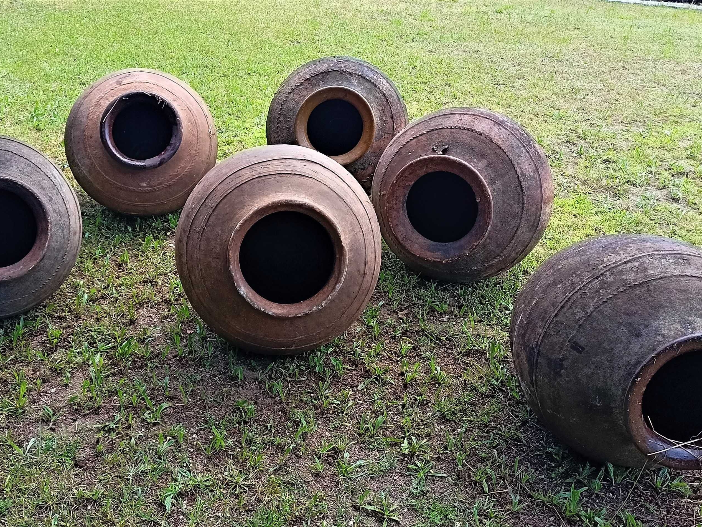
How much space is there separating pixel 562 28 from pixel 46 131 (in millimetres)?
8529

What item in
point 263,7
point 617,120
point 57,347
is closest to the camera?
point 57,347

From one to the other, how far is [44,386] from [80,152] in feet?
5.86

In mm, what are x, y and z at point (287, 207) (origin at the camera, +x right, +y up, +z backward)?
(-300, 263, -3008)

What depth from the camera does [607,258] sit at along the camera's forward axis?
109 inches

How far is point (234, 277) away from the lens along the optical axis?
9.80 feet

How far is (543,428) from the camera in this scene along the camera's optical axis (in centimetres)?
324

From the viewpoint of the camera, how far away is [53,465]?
9.48 feet

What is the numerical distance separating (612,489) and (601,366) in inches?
28.5

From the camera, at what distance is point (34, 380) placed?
338 centimetres

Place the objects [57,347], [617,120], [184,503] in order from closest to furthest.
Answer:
[184,503] → [57,347] → [617,120]

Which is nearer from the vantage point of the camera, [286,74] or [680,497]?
[680,497]

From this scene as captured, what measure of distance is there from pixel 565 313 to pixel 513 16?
1017 cm

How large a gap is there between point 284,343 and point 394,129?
2.31m

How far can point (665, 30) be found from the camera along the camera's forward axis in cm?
1085

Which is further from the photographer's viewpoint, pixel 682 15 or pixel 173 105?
pixel 682 15

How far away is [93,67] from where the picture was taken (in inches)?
311

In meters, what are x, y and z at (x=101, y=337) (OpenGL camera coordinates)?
(-1.47, -0.44, -3.71)

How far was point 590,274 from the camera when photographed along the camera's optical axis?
9.00 ft

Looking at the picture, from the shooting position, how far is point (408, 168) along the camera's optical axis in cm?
390

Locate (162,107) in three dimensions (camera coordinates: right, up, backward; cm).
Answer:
(-134, 111, -447)

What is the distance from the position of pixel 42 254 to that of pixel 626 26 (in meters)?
10.8

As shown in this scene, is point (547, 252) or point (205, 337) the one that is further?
point (547, 252)
